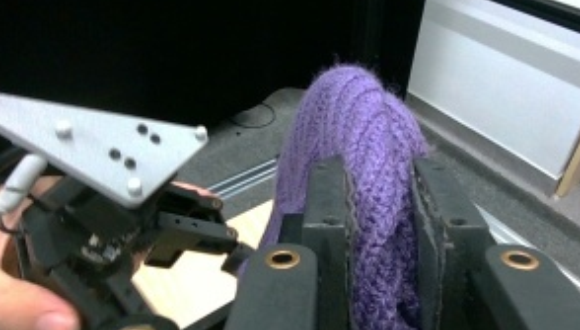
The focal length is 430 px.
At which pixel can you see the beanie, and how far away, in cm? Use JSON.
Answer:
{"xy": [358, 172], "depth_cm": 9.8}

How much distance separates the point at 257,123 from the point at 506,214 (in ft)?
3.384

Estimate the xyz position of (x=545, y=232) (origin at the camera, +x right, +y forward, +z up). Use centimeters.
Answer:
(82.5, 129.4, -21.7)

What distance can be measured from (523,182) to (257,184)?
960 mm

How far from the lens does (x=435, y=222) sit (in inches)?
3.15

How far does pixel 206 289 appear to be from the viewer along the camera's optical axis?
52.4 centimetres

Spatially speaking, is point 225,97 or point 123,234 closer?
point 123,234

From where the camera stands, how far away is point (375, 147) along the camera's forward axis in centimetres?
10.3

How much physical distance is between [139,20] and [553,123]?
132.2 cm

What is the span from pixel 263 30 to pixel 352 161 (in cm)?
154.0

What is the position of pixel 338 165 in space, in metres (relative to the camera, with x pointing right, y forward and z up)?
(0.012, 0.100, 0.000)

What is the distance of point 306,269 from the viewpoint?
0.066 m

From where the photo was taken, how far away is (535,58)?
1.272 m

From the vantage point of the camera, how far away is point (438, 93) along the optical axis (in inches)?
66.36

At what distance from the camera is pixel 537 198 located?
4.595 feet

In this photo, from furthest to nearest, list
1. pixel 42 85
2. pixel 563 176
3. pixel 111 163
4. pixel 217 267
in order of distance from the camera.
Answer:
1. pixel 563 176
2. pixel 42 85
3. pixel 217 267
4. pixel 111 163

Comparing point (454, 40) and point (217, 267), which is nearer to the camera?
point (217, 267)

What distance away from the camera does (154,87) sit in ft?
4.741
